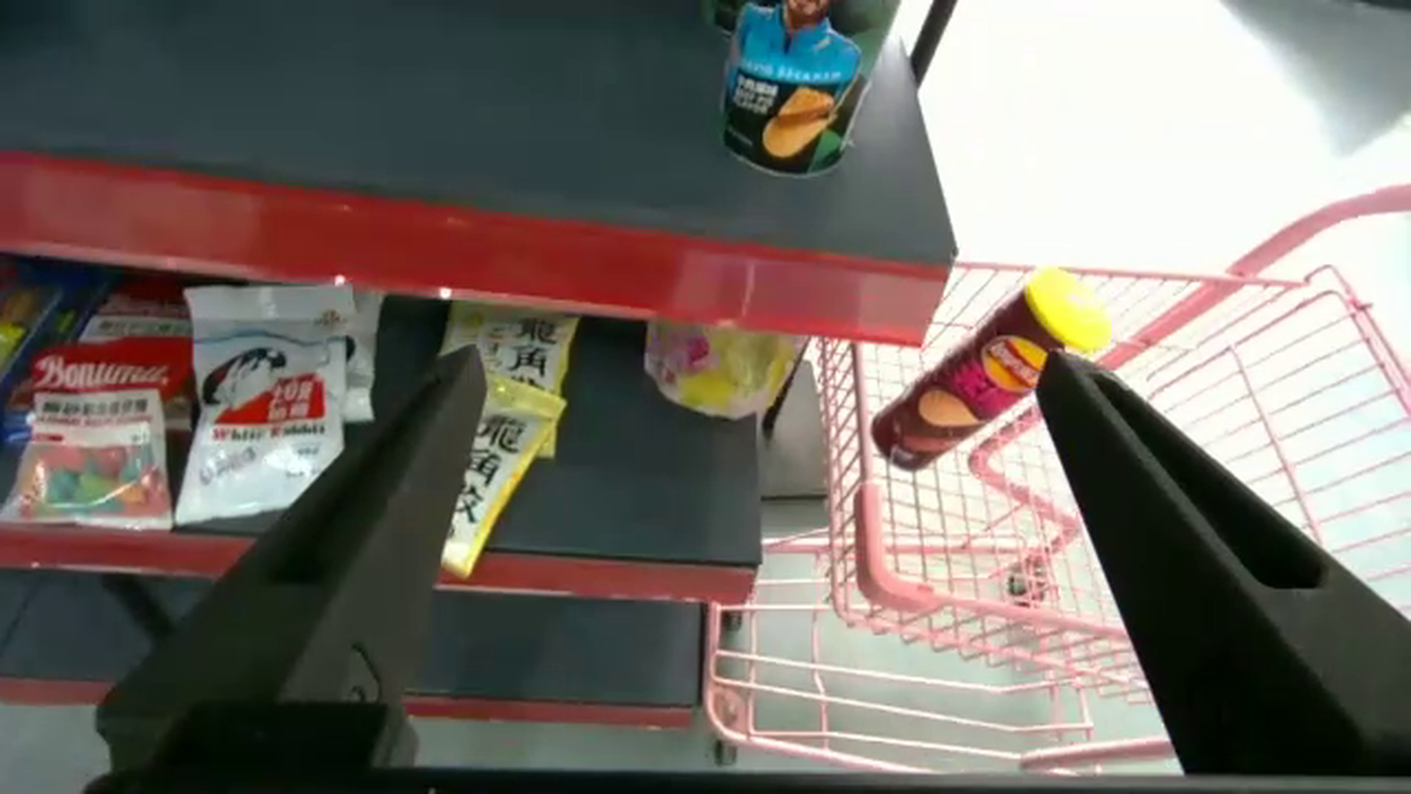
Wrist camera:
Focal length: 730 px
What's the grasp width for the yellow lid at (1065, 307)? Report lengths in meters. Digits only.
0.065
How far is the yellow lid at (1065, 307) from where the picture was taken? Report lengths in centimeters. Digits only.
48.5
